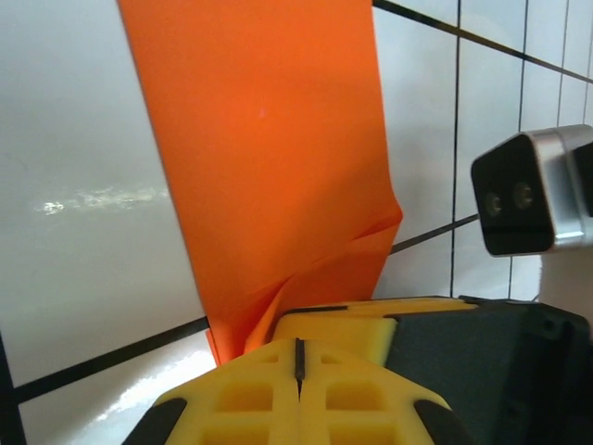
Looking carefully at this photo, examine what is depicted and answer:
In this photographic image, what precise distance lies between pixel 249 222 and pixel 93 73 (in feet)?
0.178

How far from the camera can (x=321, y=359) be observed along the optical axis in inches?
3.18

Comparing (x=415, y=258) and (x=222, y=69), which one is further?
(x=415, y=258)

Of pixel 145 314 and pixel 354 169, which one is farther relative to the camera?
pixel 354 169

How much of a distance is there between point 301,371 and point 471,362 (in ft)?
0.161

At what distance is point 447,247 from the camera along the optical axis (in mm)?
202

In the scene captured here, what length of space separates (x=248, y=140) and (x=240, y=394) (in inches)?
2.66

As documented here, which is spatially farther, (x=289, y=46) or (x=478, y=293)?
(x=478, y=293)

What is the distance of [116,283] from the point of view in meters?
0.086

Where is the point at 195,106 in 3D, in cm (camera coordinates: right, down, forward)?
(-2.6, -3.1, 9.4)

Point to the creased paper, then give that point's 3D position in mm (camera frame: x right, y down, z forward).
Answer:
(268, 158), at (-8, -20, 112)

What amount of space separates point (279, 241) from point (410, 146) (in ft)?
0.277

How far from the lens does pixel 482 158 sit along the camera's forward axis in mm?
147

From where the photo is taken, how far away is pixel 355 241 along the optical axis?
5.72 inches

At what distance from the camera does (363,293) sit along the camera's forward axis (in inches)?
5.98

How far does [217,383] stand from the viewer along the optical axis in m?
0.070

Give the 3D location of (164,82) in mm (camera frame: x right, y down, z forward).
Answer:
(-32, -35, 88)

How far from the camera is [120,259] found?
86 millimetres
